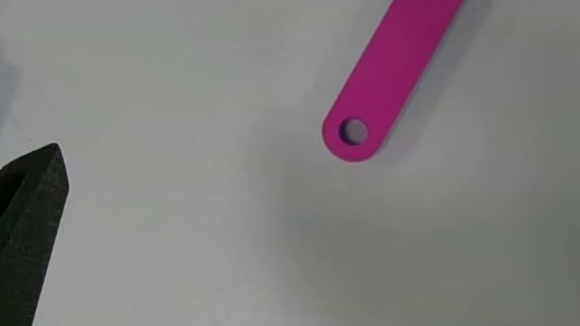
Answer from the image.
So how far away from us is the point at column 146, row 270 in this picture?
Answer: 0.242 metres.
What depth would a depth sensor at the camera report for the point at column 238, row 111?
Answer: 0.249 metres.
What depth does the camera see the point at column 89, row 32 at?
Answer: 0.260 metres.
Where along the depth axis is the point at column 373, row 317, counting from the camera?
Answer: 0.231 metres.
